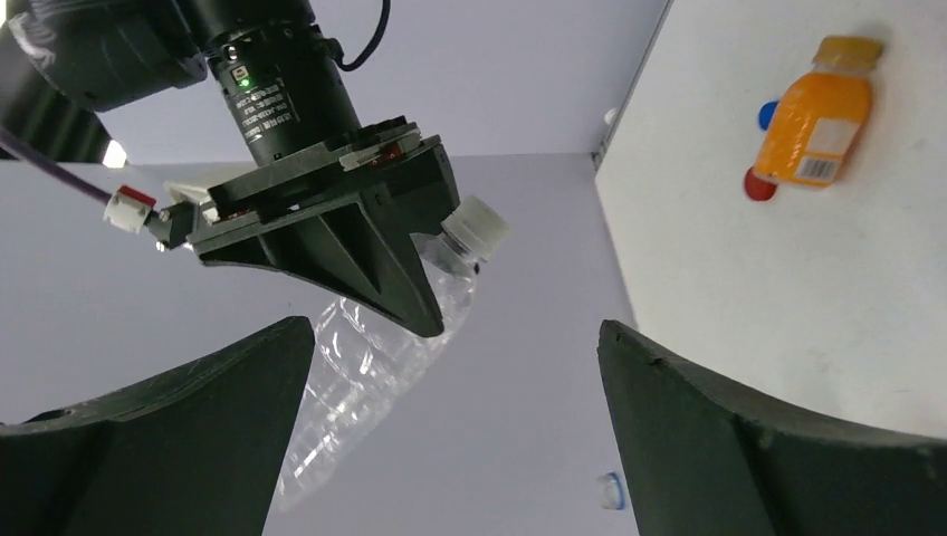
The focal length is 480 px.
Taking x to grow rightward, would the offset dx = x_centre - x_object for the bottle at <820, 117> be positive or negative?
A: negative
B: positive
A
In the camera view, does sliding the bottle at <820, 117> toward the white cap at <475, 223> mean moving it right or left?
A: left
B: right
A
